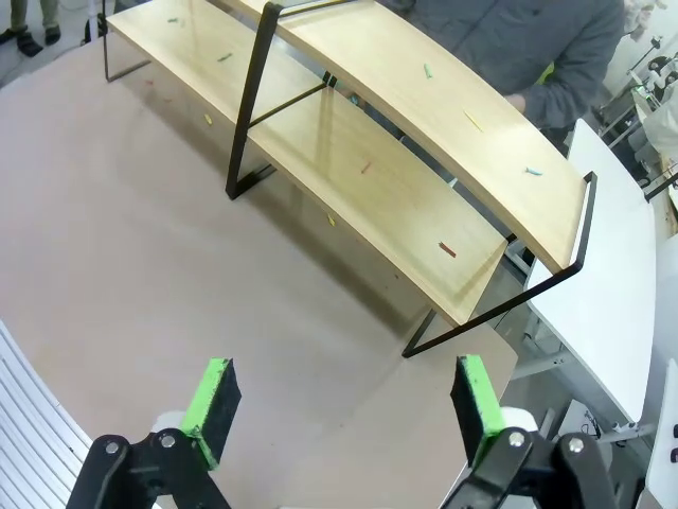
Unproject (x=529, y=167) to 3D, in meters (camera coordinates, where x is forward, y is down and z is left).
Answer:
(0.376, -0.105, -0.209)

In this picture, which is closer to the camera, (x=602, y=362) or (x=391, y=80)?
(x=391, y=80)

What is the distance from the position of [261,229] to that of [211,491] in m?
0.571

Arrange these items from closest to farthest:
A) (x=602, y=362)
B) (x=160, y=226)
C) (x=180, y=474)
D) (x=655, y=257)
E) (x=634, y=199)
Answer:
(x=180, y=474)
(x=160, y=226)
(x=602, y=362)
(x=655, y=257)
(x=634, y=199)

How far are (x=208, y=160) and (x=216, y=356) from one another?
348 millimetres

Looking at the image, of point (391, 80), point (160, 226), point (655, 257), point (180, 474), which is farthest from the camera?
point (655, 257)

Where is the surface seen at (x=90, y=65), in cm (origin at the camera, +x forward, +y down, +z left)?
(65.1, -44.5, 56.0)

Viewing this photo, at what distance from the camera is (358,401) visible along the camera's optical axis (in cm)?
55.8

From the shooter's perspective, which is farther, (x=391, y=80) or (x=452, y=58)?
(x=452, y=58)

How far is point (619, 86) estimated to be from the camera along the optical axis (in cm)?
288.9

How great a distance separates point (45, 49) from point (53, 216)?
206.7 cm

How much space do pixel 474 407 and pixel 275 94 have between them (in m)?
0.563

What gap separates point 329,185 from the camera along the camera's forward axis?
503 mm

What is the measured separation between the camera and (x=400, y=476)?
1.727 ft

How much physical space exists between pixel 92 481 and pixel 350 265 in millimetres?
592

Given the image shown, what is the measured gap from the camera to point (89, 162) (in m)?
0.567

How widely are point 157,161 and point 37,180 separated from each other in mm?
234

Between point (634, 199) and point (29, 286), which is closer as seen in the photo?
point (29, 286)

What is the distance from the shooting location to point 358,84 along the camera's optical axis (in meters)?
0.341

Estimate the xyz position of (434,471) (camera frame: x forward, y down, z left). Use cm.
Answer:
(54.5, 33.8, -15.5)

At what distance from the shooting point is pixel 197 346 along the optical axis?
1.690 feet

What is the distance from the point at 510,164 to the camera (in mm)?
365

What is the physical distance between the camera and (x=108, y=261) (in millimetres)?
517
